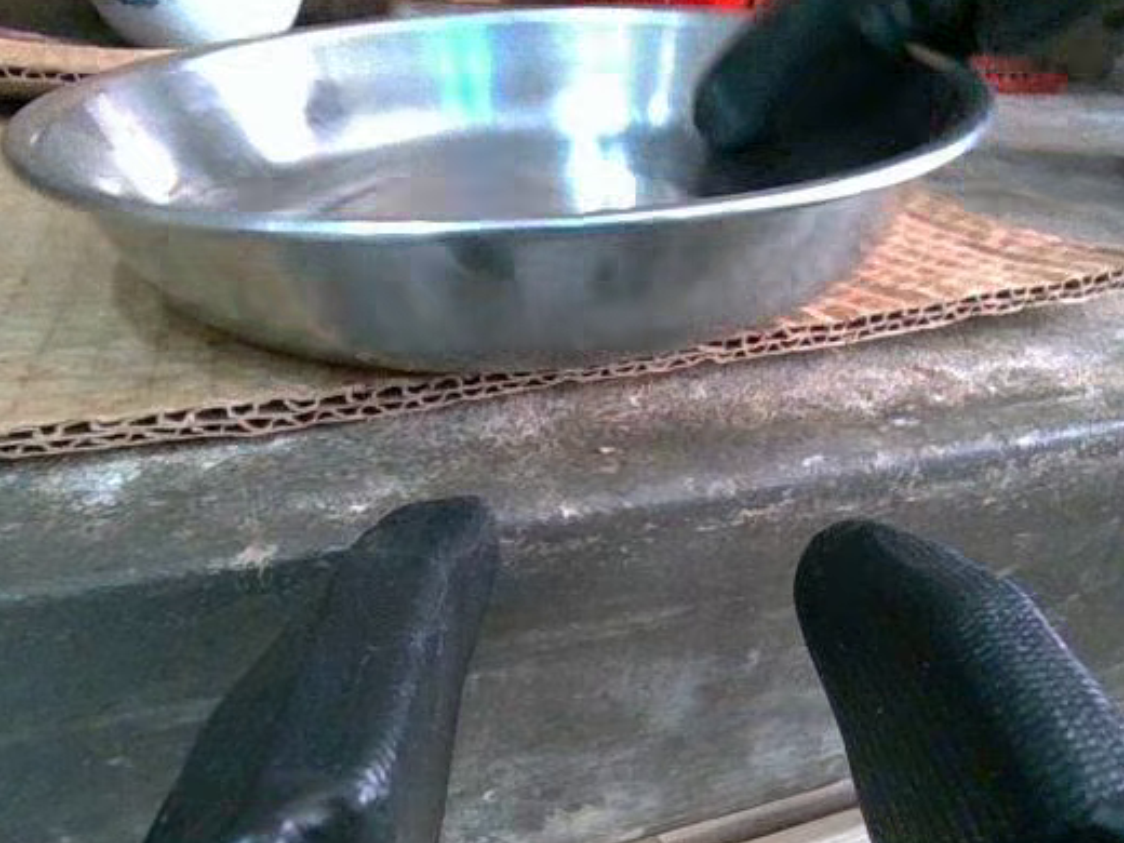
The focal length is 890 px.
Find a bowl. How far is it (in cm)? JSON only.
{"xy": [450, 193], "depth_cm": 21.8}
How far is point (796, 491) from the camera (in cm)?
13.5
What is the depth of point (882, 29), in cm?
17.8
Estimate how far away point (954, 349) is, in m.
0.169
